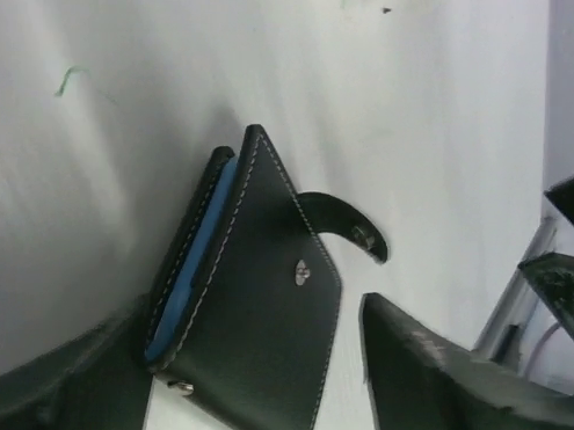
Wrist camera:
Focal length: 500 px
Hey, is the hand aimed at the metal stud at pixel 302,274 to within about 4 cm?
Yes

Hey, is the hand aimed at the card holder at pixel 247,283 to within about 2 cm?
Yes

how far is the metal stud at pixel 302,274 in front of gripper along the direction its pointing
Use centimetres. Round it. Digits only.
2

